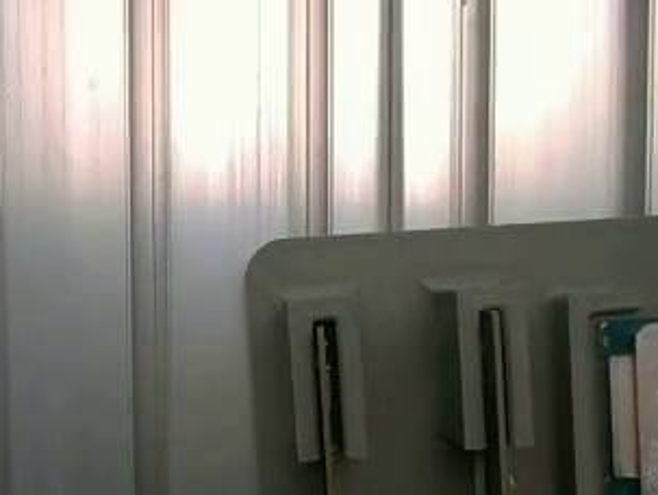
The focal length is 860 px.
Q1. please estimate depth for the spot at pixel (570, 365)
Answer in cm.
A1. roughly 19.8 centimeters

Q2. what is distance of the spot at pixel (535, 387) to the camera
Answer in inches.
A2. roughly 8.0 inches

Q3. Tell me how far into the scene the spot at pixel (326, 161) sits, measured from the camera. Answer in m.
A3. roughly 0.215 meters

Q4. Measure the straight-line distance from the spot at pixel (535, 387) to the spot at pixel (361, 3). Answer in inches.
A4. roughly 4.0 inches

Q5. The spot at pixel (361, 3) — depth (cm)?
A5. roughly 21.9 centimeters

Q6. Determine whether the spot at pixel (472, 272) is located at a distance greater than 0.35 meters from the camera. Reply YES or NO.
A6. NO

